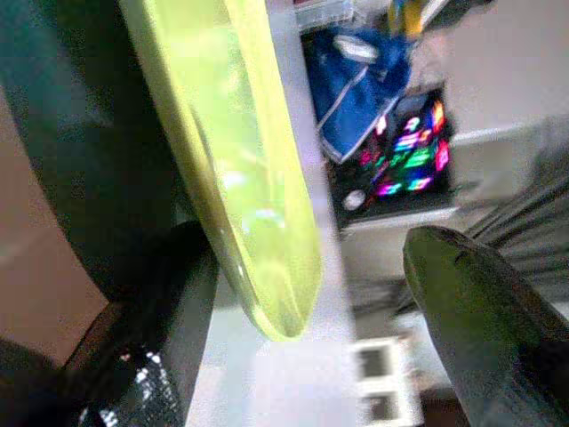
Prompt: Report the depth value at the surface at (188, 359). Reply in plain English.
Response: 6.8cm or so.

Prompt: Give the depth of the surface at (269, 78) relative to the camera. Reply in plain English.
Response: Looks like 23.9cm.

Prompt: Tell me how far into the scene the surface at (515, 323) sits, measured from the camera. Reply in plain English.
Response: I'd estimate 6.2cm.

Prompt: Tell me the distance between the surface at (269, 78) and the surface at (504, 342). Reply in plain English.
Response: They're about 21.4cm apart.

